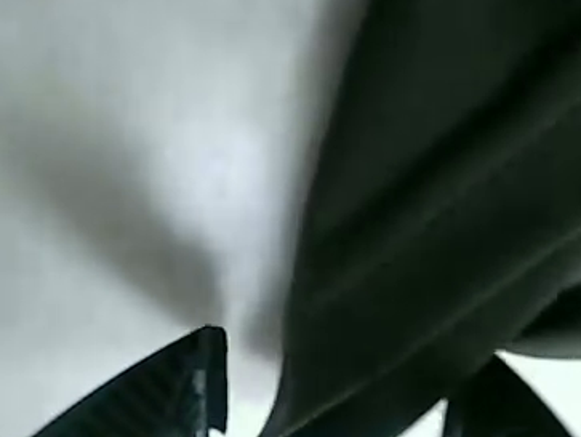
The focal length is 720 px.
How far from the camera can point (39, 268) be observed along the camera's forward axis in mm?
115

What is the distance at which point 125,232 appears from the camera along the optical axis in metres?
0.11

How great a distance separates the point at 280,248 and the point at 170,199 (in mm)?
19

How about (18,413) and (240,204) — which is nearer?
(240,204)

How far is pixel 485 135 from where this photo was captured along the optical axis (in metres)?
0.10

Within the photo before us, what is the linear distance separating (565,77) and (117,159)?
6.2 cm

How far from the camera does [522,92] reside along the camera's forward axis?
9.6 centimetres

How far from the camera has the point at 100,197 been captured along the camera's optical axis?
0.11 meters

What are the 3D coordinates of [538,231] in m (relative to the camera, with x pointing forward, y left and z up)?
(0.104, -0.035, -0.002)

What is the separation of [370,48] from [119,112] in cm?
3.5

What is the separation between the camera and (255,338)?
0.12m

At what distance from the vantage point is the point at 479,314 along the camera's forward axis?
0.11m

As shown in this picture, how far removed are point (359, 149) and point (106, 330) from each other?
0.05 m

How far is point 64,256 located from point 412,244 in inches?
2.14

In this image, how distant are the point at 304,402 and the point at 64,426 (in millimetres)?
38

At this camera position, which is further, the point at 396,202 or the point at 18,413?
the point at 18,413

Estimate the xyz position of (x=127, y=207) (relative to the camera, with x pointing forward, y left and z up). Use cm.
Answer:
(10.9, 2.5, 0.2)

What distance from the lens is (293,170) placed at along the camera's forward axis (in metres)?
0.11

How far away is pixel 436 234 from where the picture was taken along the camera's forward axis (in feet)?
0.35

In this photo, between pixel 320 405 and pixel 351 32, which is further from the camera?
pixel 320 405

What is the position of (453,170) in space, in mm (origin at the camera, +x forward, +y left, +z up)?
(101, -23, 7)
